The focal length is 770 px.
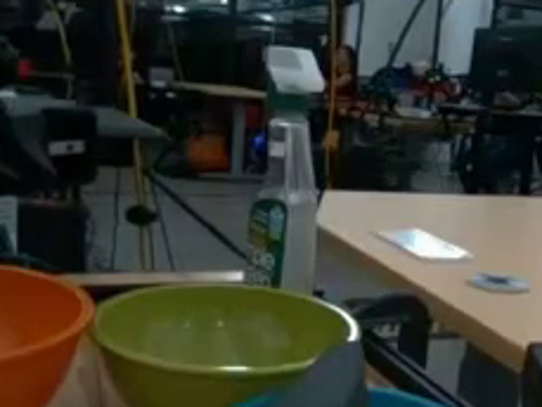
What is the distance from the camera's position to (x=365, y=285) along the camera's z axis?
0.982 metres

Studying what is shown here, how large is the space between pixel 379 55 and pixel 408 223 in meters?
4.252

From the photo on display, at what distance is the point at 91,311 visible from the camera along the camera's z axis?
0.506 metres

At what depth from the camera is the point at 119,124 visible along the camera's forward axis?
0.653m

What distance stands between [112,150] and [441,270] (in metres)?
0.420

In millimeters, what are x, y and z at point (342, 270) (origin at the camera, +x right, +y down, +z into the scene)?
(100, 92, 1042)

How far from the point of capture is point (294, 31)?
5339 millimetres

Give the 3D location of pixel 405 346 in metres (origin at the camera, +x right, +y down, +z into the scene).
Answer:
(0.134, 0.141, 0.739)

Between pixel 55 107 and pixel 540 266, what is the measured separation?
2.050 feet

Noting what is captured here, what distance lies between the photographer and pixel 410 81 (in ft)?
15.532

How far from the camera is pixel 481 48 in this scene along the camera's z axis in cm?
436.3

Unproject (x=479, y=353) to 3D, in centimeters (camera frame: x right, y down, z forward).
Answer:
(20.5, 14.7, 72.9)

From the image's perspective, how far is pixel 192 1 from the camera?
5.324 meters

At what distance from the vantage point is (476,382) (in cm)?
66.8

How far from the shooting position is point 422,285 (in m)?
0.823
